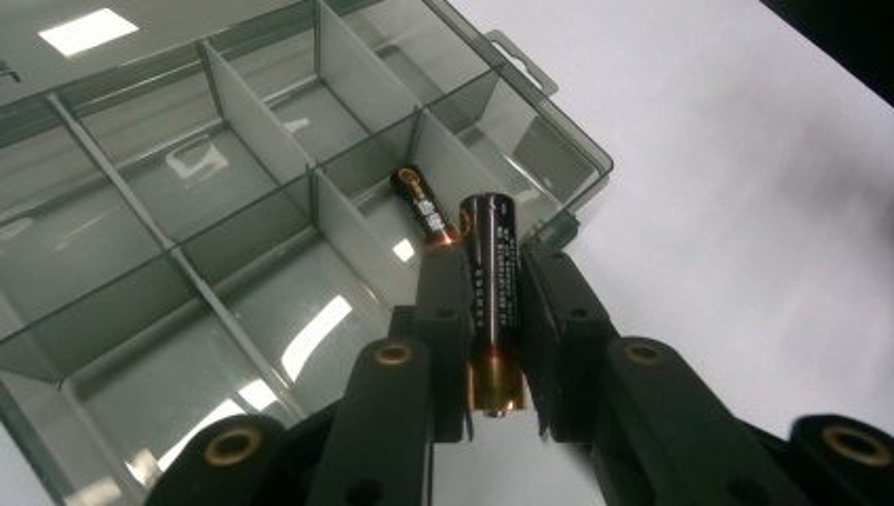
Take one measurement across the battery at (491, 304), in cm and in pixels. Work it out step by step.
Real size ≈ 4.4 cm
Opposite edges: (486, 195), (497, 416)
Size in pixels = √((497 − 486)² + (416 − 195)²) = 221 px
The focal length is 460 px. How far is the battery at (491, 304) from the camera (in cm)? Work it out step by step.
Distance = focal length × real size / size in pixels = 460 × 4.4 / 221 = 9.2 cm
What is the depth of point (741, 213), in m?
0.252
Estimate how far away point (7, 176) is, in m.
0.161
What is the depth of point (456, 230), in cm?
18.7
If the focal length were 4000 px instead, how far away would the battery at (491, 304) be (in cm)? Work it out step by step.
Distance = focal length × real size / size in pixels = 4000 × 4.4 / 221 = 79.6 cm
